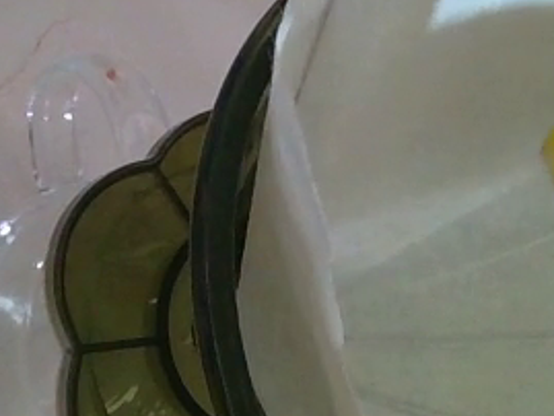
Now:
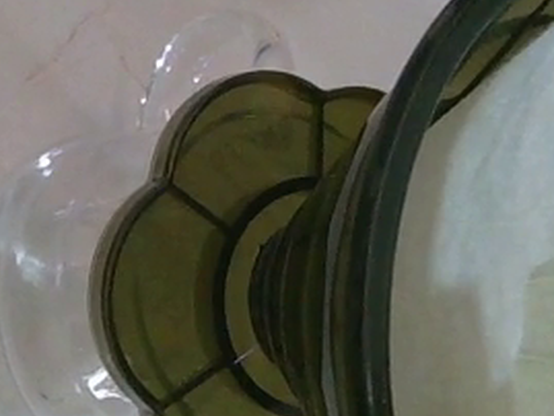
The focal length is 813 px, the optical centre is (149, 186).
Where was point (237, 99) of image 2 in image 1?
moved
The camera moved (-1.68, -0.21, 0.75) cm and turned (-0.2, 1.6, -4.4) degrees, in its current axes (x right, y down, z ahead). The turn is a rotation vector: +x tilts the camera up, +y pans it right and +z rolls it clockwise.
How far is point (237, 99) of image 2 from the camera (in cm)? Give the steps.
Match in image 1: it moved, so can't triangulate
Depth by eye: about 16.9 cm
